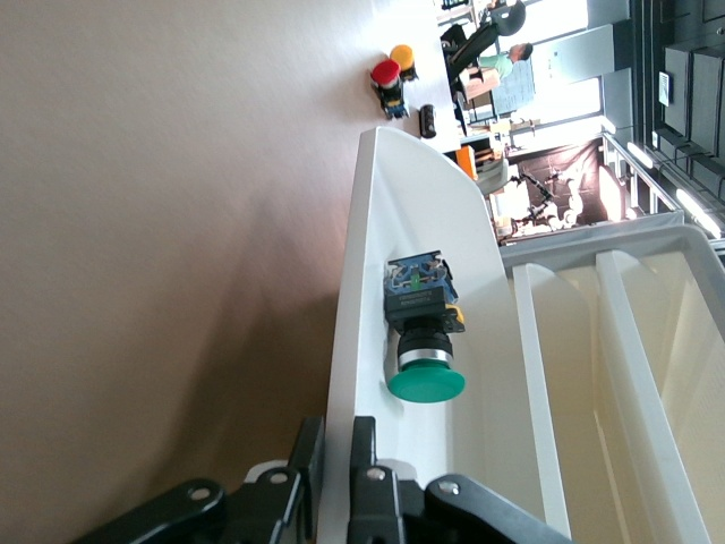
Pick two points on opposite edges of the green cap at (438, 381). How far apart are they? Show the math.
Actual size ≈ 3.8 cm
Edge pixels: (390, 381), (465, 381)
Apparent size = 465 - 390 = 75 px
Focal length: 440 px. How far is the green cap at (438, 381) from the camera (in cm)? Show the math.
Depth = focal length * actual size / apparent size = 440 * 3.8 / 75 = 22.3 cm
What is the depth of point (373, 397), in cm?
21.5
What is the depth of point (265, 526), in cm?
9.1
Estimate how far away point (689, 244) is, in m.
0.34
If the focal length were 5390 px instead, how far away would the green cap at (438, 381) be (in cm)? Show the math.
Depth = focal length * actual size / apparent size = 5390 * 3.8 / 75 = 273.1 cm
